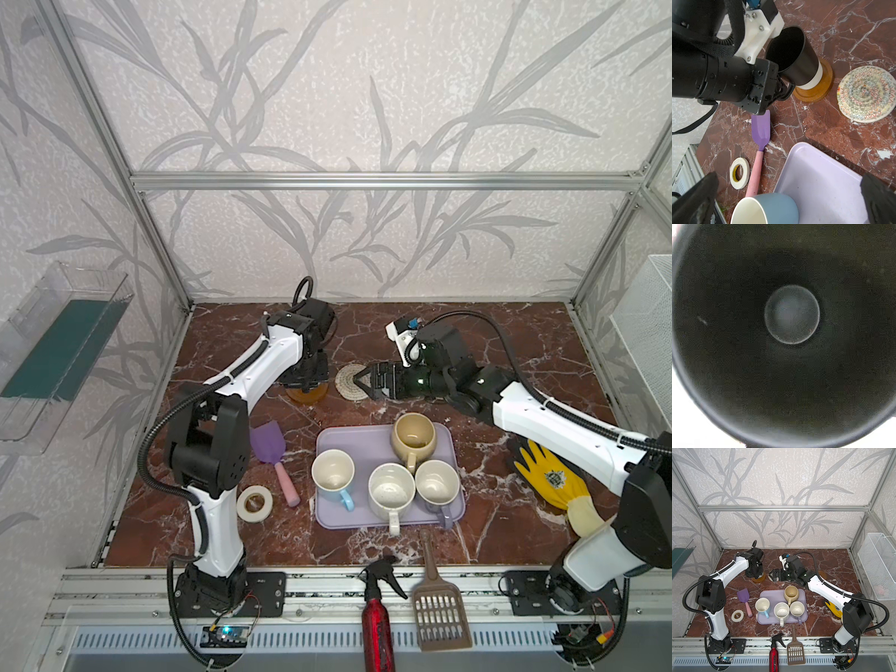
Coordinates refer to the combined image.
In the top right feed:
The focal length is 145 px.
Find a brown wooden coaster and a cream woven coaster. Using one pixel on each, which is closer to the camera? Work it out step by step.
Brown wooden coaster: at (822, 85), depth ~ 32.6 cm
Cream woven coaster: at (866, 94), depth ~ 27.4 cm
Compare the depths: 27.4 < 32.6
Answer: cream woven coaster
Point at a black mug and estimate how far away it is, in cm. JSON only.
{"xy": [798, 60], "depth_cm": 23.9}
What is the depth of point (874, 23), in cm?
31.5
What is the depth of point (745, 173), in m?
0.378
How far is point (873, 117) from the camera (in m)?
0.256
